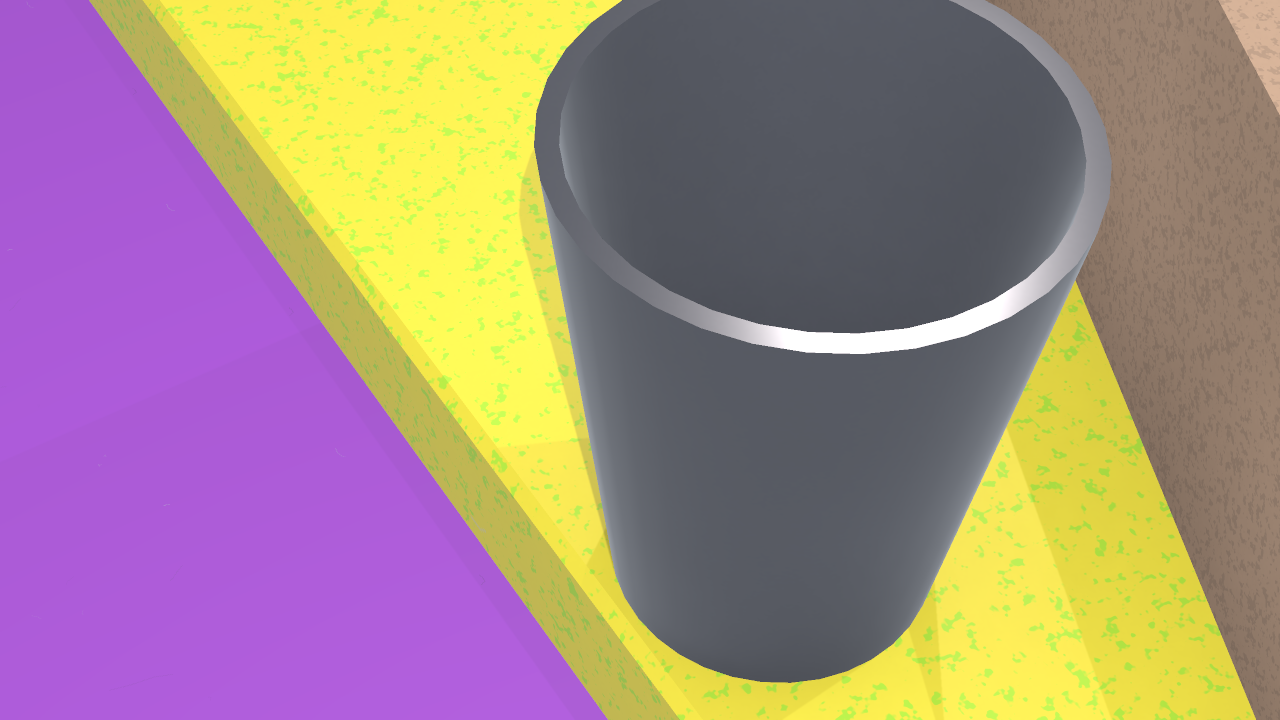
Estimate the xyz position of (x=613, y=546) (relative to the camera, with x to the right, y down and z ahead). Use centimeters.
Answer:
(-0.4, 2.7, 29.7)

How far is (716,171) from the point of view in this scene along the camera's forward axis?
289 mm

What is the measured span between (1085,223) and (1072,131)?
1.8 cm

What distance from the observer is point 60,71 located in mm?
1294

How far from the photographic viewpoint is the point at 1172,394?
312 mm

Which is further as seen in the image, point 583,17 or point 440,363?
point 583,17

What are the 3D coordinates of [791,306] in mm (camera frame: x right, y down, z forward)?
(22, -8, 308)

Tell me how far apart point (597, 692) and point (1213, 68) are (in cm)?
13.0

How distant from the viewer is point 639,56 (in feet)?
0.880

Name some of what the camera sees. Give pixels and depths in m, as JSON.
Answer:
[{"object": "cup", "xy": [806, 224], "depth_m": 0.298}]

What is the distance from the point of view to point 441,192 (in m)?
0.360

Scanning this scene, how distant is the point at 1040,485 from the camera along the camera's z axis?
1.053 feet

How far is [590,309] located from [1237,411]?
10.0cm

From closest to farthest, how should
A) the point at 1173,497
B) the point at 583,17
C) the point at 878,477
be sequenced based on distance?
the point at 878,477 < the point at 1173,497 < the point at 583,17

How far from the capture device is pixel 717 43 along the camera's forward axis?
275 millimetres

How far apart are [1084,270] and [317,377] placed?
0.831 metres

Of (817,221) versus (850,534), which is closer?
(850,534)

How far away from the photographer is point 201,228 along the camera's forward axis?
1209mm
